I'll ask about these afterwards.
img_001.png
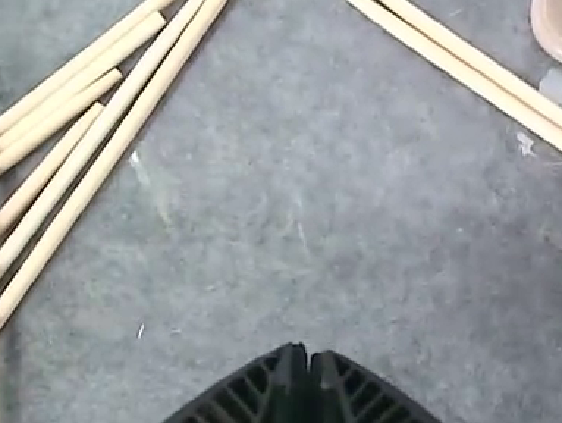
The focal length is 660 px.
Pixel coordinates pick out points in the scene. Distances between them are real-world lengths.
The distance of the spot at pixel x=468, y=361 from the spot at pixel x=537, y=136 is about 7.5 centimeters.
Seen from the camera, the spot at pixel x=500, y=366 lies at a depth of 19.6 centimeters.
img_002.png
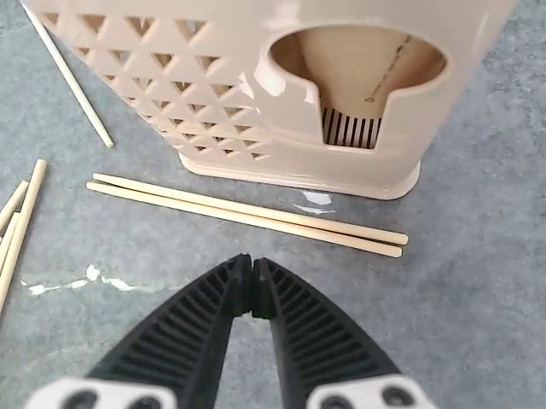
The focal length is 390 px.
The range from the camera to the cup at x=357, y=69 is 12.3 centimeters.
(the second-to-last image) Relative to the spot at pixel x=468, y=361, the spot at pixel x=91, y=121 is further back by 4.5 centimeters.
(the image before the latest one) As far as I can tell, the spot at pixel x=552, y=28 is 20.6 centimeters from the camera.
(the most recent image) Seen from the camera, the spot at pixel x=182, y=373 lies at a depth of 8.2 centimeters.
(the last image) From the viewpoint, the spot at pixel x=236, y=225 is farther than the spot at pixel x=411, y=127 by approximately 8.5 centimeters.
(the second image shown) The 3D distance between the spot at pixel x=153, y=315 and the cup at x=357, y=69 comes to 9.4 centimeters.
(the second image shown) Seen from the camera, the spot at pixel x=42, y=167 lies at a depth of 25.8 centimeters.
